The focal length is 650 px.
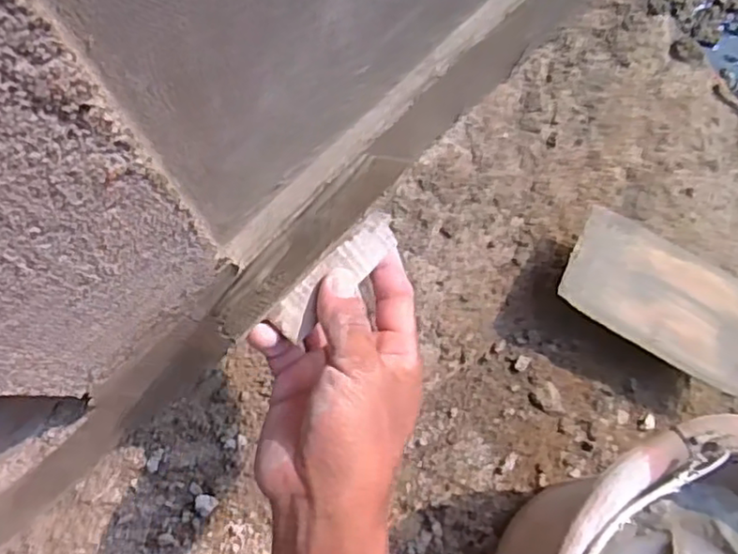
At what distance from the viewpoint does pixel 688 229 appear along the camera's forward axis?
0.543 meters

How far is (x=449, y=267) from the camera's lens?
0.511 metres

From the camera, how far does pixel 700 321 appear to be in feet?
1.610

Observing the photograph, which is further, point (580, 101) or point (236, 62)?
point (580, 101)

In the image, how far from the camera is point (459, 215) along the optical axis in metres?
0.512

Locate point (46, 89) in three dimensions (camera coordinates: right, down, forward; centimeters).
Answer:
(-6.1, -3.5, 12.0)

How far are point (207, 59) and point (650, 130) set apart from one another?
17.74 inches

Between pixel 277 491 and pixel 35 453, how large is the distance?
0.128 meters

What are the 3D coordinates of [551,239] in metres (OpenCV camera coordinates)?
(0.145, -0.029, 0.524)

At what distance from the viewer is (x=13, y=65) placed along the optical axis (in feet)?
0.359

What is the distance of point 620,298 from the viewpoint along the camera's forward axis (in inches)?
18.98

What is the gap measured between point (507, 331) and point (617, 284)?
0.290 ft

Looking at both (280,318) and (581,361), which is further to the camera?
(581,361)

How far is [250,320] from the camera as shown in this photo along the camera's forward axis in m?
0.296

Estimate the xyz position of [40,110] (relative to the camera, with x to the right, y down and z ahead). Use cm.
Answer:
(-6.4, -3.3, 12.3)

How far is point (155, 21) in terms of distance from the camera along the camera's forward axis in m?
0.157

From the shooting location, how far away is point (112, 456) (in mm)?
434

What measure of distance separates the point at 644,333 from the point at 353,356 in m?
0.278

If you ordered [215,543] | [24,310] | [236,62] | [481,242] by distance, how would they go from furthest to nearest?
[481,242]
[215,543]
[236,62]
[24,310]

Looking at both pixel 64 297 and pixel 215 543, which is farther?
pixel 215 543

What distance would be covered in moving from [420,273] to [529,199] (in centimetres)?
10.7

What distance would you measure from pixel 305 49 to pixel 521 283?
1.081ft

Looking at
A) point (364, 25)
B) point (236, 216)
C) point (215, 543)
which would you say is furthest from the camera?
point (215, 543)
